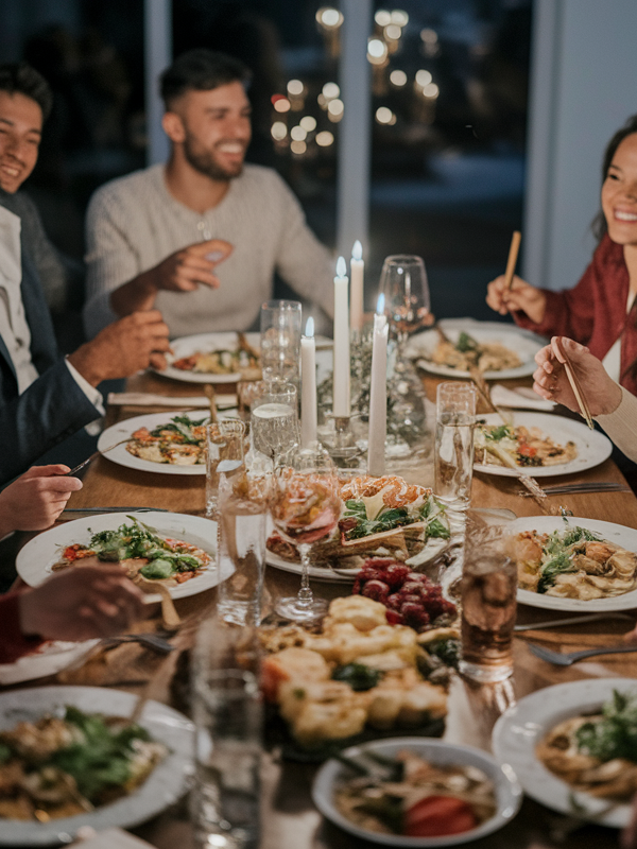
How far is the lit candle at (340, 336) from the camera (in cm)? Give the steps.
Endpoints: (341, 256), (341, 416)
Physical span ≈ 29.8 cm
Span in the image = 416 - 256 = 160 px
Focal length ≈ 1090 px
Depth = focal length * physical span / span in the image = 1090 * 29.8 / 160 = 203.0 cm
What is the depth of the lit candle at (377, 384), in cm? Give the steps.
Endpoints: (382, 295), (375, 476)
Physical span ≈ 31.9 cm
Span in the image = sqrt((382 - 375)^2 + (476 - 295)^2) = 181 px
Depth = focal length * physical span / span in the image = 1090 * 31.9 / 181 = 192.1 cm
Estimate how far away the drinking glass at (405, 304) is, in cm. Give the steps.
Endpoints: (390, 255), (405, 354)
Physical span ≈ 23.8 cm
Span in the image = sqrt((405 - 390)^2 + (354 - 255)^2) = 100 px
Depth = focal length * physical span / span in the image = 1090 * 23.8 / 100 = 259.4 cm
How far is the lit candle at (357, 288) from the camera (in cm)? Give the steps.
Endpoints: (357, 240), (357, 334)
Physical span ≈ 19.4 cm
Span in the image = 334 - 240 = 94 px
Depth = focal length * physical span / span in the image = 1090 * 19.4 / 94 = 225.0 cm
